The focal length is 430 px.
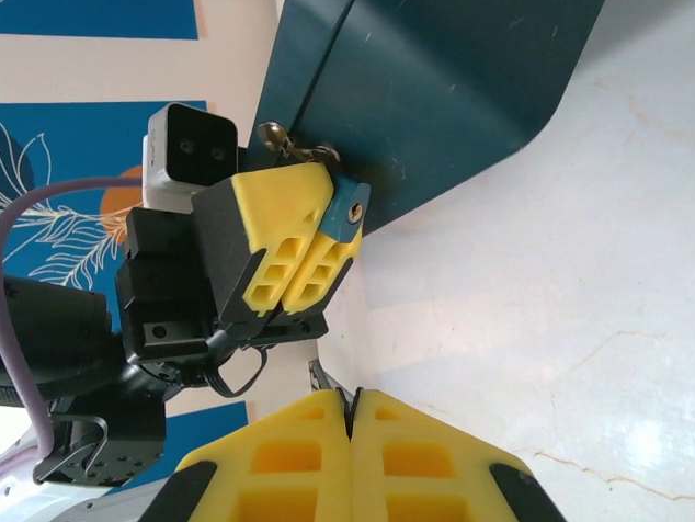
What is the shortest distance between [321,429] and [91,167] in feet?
2.521

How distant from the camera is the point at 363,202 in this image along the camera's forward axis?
16.9cm

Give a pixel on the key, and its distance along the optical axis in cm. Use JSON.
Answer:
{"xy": [323, 378], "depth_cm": 72.0}

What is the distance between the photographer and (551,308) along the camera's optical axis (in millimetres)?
222

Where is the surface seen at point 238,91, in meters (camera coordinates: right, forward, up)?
(-0.196, 0.771, 0.305)

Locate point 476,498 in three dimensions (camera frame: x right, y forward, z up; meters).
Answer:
(0.017, 0.057, -0.032)

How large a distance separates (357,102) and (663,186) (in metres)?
0.121

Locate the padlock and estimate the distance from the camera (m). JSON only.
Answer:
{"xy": [285, 138], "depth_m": 0.172}

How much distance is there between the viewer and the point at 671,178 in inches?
6.21

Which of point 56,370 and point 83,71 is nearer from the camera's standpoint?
point 56,370

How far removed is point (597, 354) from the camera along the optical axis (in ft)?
0.651

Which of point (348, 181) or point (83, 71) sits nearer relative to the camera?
point (348, 181)

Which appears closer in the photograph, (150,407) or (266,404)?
(150,407)

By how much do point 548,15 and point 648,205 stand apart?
92 mm

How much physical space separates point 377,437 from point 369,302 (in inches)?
15.93

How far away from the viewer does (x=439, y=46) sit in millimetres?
107

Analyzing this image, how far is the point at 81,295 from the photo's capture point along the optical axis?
0.234 m

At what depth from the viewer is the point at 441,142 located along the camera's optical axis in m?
0.130

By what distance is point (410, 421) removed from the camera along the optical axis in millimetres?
76
